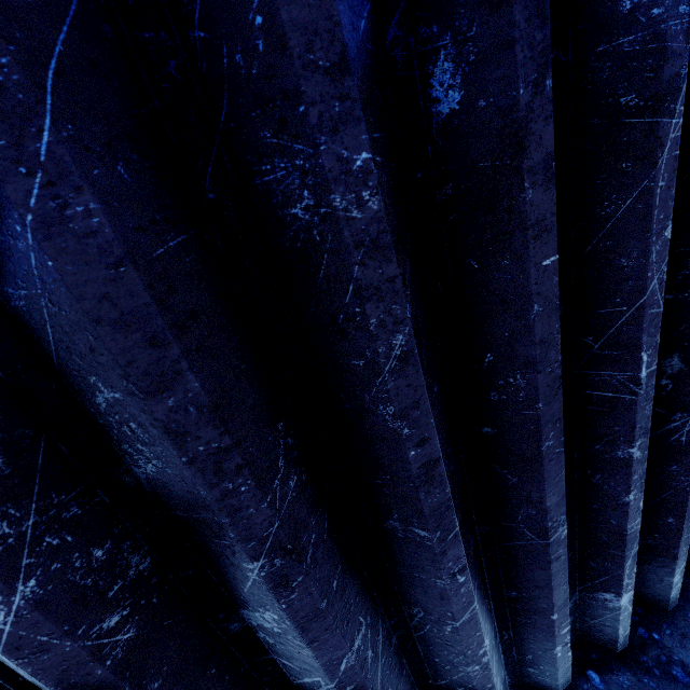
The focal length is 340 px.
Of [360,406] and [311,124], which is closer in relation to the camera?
[311,124]

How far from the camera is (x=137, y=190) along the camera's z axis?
623mm

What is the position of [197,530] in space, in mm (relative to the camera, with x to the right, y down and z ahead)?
(-389, 491, 912)

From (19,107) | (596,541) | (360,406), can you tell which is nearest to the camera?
(19,107)

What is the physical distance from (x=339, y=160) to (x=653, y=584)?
326 centimetres

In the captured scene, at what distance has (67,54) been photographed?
0.54 m

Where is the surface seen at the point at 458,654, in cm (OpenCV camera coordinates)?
(50, 135, 150)

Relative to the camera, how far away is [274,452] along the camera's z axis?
35.4 inches

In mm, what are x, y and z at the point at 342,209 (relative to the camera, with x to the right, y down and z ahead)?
(-6, -280, 713)

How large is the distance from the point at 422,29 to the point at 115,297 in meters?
0.88

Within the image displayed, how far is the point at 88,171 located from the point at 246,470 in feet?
2.15

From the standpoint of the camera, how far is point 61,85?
0.53 metres

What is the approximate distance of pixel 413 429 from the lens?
0.97 metres

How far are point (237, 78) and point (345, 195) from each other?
29cm

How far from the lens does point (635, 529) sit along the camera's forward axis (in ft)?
5.75

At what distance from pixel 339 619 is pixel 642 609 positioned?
2654mm

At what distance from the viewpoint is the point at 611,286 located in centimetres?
121

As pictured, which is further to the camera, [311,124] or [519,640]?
[519,640]

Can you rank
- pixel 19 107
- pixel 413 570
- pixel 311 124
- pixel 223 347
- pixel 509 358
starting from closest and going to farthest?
pixel 19 107 < pixel 311 124 < pixel 223 347 < pixel 509 358 < pixel 413 570

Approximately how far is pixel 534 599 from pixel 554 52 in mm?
2206

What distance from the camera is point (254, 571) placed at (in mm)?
925

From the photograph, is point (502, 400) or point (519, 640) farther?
point (519, 640)

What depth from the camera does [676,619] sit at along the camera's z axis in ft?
7.63
